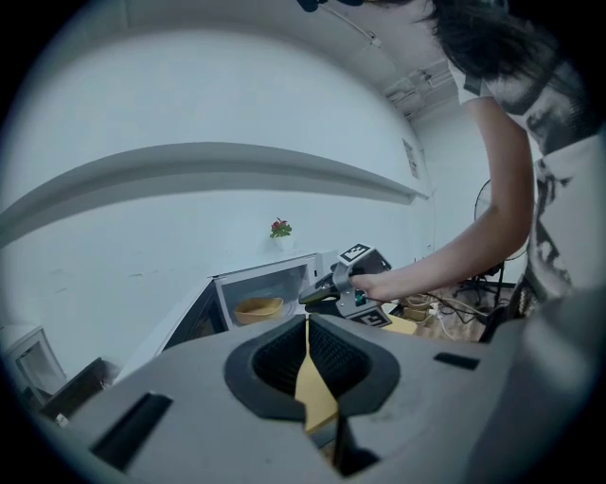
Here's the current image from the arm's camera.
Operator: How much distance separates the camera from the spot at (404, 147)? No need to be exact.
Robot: 148 centimeters
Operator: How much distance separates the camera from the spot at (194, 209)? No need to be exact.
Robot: 56 centimeters
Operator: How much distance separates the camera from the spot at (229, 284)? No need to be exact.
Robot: 36 centimeters
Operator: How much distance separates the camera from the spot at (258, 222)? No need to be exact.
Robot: 71 centimeters
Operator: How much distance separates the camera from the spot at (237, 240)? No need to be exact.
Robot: 66 centimeters
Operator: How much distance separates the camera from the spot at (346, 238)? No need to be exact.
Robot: 103 centimeters
